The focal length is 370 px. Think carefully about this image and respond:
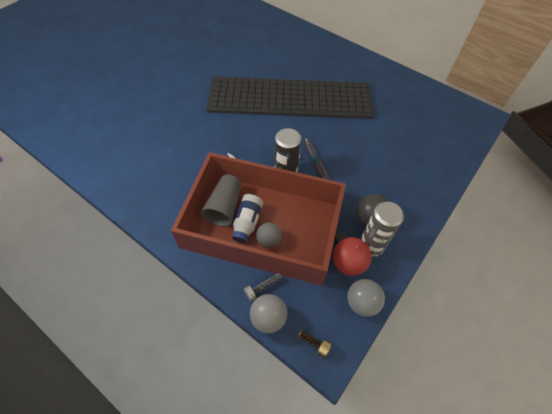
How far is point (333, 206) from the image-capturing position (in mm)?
820

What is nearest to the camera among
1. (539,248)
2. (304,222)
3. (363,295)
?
(363,295)

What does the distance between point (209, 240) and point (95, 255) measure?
0.940m

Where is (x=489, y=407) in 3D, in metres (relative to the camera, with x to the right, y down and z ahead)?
(0.682, 0.637, 1.176)

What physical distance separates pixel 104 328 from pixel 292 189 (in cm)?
90.5

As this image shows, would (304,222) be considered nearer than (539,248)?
Yes

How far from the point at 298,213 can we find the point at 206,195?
209 millimetres

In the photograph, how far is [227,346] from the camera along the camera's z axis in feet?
4.132

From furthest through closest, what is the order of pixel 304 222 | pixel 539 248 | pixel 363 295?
pixel 539 248, pixel 304 222, pixel 363 295

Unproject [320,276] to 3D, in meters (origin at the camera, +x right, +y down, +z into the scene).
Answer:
(0.083, 0.129, 0.688)

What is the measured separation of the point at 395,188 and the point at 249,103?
1.405ft

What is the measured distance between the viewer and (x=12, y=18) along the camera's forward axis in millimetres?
1172

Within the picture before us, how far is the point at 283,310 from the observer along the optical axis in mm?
644

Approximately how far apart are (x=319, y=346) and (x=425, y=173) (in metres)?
0.486

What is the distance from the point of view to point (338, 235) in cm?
76.9

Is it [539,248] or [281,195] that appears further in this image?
[539,248]

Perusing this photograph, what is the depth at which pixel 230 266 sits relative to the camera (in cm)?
74.3

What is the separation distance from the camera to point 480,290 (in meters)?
1.381

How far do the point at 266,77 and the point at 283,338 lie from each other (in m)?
0.713

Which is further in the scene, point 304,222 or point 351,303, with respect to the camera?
point 304,222

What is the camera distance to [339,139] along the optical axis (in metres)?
0.930

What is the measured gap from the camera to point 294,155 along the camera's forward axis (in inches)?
30.20

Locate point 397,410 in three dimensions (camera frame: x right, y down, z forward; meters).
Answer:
(0.385, 0.641, 1.166)
